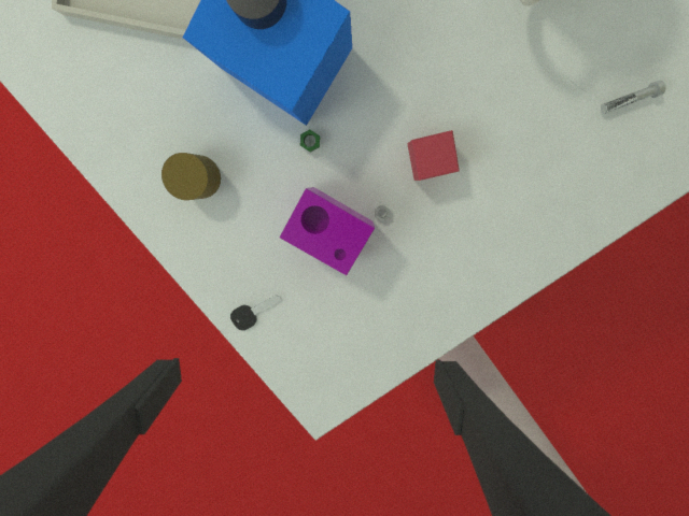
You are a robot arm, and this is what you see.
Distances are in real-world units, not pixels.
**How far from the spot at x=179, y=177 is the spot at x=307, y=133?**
11.2 centimeters.

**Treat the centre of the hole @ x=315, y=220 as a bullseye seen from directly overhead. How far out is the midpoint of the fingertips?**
3.8 centimeters.

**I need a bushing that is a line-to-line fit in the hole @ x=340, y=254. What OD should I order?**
0.9 centimeters.

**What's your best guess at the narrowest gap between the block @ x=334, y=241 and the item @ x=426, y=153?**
5.0 centimeters.

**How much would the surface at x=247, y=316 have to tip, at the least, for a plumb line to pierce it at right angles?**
0 deg.

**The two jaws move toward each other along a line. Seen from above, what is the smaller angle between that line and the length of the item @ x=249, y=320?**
30 deg.

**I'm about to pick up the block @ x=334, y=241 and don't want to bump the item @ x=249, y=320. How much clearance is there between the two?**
6.2 centimeters.

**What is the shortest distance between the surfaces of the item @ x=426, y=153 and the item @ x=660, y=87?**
12.7 centimeters.

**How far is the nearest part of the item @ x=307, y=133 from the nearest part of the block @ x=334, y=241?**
3.0 centimeters.

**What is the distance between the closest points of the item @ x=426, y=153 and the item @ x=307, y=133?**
7.5 centimeters.

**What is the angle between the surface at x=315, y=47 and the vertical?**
90 deg.

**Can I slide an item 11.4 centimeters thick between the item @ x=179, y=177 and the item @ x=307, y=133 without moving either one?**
No.

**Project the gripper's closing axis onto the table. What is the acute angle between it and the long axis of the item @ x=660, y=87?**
21 deg.

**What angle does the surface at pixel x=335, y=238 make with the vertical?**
90 deg.

